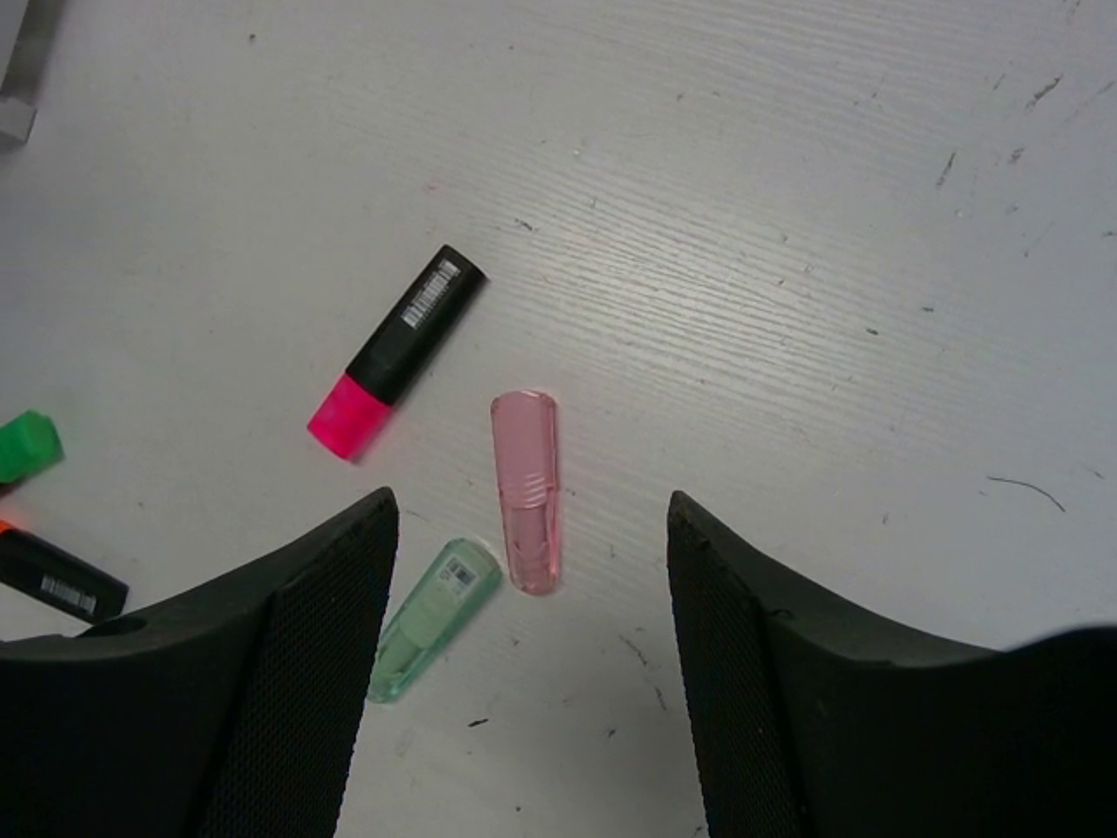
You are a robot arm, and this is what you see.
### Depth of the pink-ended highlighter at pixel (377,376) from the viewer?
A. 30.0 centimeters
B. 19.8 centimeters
A

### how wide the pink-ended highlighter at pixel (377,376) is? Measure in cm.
2.7 centimeters

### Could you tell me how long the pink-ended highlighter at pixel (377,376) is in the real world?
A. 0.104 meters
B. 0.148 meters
A

